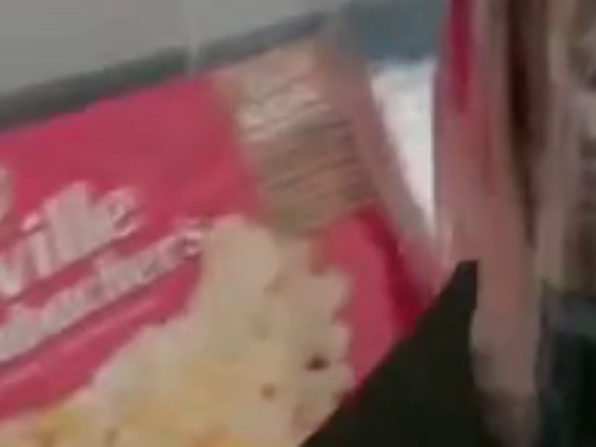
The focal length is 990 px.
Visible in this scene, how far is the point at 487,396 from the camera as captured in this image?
7.2cm

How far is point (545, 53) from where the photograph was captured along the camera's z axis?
75mm

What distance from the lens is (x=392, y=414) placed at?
0.07 metres

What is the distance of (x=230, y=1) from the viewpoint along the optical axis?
0.921ft

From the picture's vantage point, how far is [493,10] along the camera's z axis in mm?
81

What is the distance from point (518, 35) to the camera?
0.08 m

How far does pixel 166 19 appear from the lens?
0.904ft
